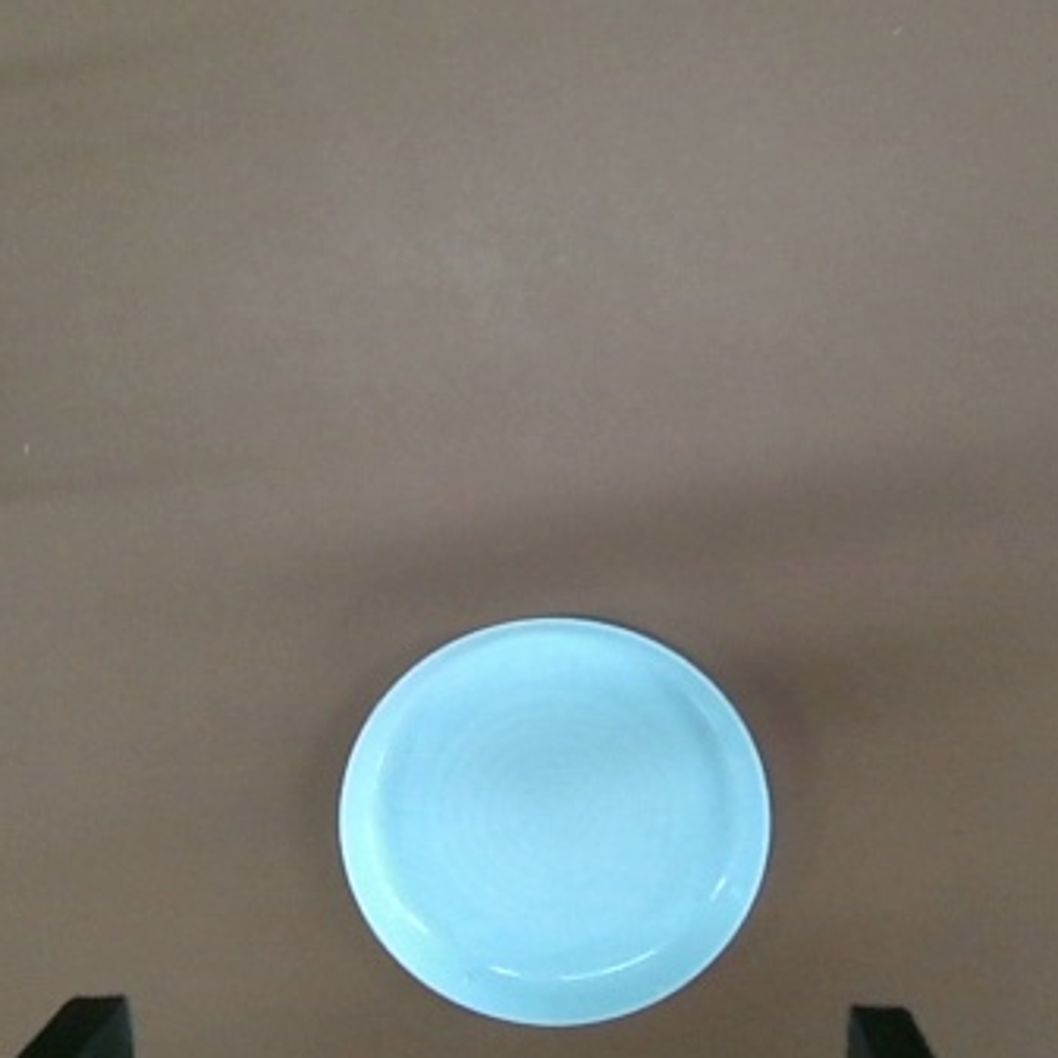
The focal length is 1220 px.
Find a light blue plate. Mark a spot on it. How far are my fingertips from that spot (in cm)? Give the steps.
Where the fingertips would meet: at (502, 1037), depth ~ 16.4 cm
Light blue plate: at (557, 795), depth ~ 53.6 cm
Ahead = object depth - fingertip depth = 53.6 - 16.4 = 37.2 cm
Right of the fingertips ~ 0.0 cm
Down from the fingertips ~ 2.9 cm
Total distance = sqrt(ahead**2 + right**2 + down**2) = sqrt(37.2**2 + 0.0**2 + 2.9**2) = 37.3 cm
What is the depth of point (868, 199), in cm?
49.6
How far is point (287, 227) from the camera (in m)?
0.499
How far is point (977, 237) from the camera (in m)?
0.498
